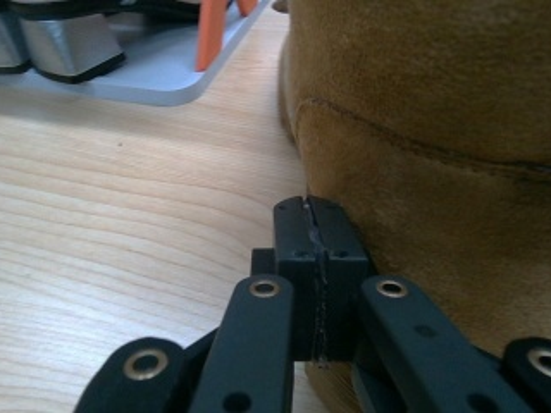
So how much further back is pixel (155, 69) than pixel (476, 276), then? 200 mm.
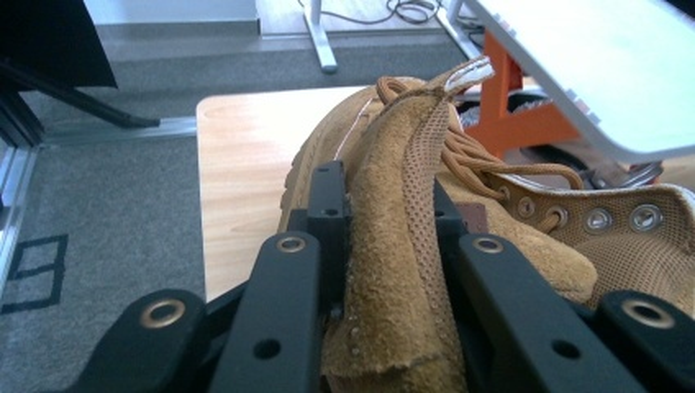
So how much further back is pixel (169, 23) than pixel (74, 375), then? 683 mm.
